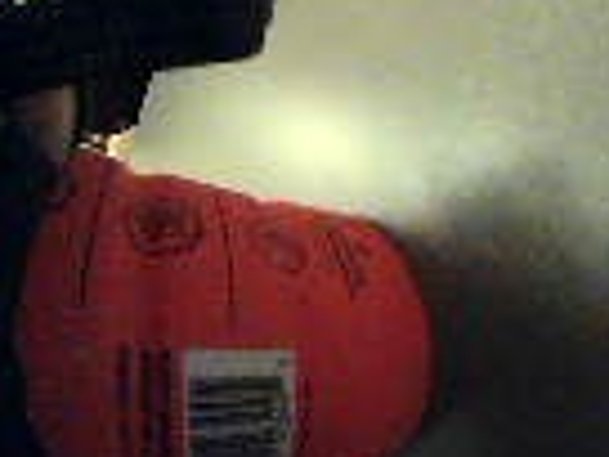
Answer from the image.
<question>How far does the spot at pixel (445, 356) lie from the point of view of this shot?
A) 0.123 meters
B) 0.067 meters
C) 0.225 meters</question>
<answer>A</answer>
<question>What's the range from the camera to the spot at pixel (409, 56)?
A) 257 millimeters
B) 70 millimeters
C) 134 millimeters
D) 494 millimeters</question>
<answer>C</answer>
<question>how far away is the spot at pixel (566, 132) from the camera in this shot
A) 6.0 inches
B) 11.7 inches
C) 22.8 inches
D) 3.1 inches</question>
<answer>D</answer>
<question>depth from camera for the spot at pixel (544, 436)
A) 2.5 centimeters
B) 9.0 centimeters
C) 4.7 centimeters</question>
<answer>B</answer>
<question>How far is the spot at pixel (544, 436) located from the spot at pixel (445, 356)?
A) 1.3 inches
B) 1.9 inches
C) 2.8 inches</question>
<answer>B</answer>
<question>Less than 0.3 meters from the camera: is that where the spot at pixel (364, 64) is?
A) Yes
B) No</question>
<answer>A</answer>
